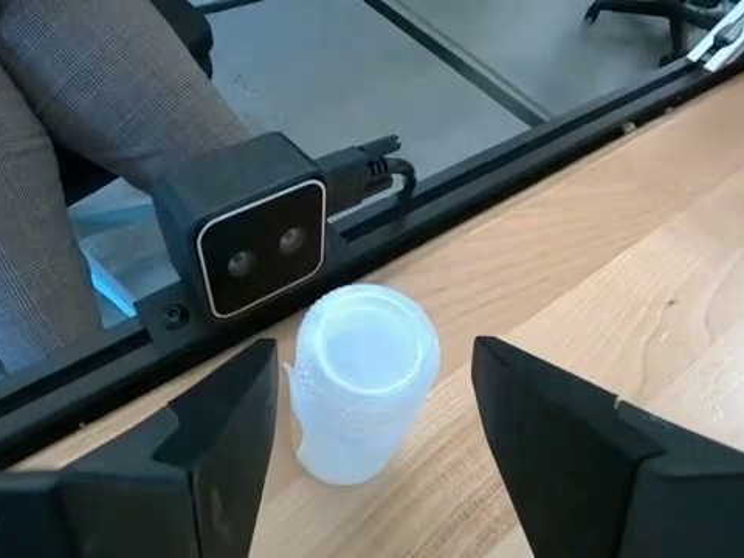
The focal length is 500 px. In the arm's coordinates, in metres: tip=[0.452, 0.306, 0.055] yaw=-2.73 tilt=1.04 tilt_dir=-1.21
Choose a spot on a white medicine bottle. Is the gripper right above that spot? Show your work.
White medicine bottle: pixel (363, 380)
Where the gripper would land: (384, 364)
Error right in the picture ≈ -0.005 m
Error up in the picture ≈ -0.003 m
Picture right, in the arm's axes = (cos(yaw), sin(yaw)) = (cos(-2.73), sin(-2.73)) = (-0.916, -0.400)
Picture up, in the arm's axes = (-sin(yaw), cos(yaw)) = (0.400, -0.916)
Move = error right · picture right + error up · picture up = -0.005 · (-0.916, -0.400) + (-0.003) · (0.400, -0.916) = (0.003, 0.005) m
Goal = tip + move = (0.452, 0.306) + (0.003, 0.005) = (0.455, 0.311) m
Length of the move = √(0.003² + 0.005²) = 0.006 m
Lined up (within 0.02 m)? 0.006 < 0.02, so yes
